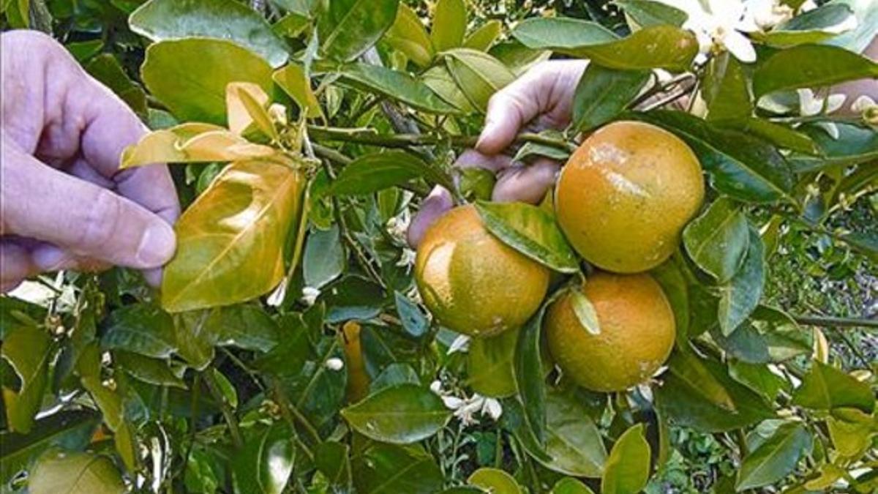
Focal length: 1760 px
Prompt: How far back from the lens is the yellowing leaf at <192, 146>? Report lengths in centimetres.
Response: 78.4

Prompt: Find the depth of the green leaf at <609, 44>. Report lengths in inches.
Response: 32.7

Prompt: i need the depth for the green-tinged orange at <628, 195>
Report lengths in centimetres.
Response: 84.5

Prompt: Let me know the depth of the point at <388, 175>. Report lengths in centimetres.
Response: 90.3

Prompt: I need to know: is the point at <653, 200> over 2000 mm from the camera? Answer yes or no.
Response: No.

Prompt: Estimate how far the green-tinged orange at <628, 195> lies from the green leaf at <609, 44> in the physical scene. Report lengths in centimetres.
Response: 7.3

